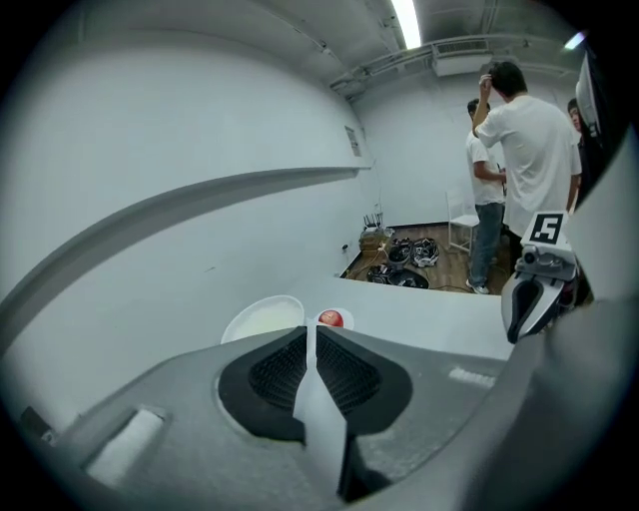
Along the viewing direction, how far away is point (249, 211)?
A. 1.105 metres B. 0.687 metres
A

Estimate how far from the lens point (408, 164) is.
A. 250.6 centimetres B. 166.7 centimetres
A

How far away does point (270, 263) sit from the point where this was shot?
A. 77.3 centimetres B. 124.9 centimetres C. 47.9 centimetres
B

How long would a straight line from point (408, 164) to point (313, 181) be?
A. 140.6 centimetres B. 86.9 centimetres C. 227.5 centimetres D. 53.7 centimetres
C

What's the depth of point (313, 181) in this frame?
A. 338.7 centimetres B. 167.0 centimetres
B

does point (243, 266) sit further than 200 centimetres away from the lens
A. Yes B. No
B

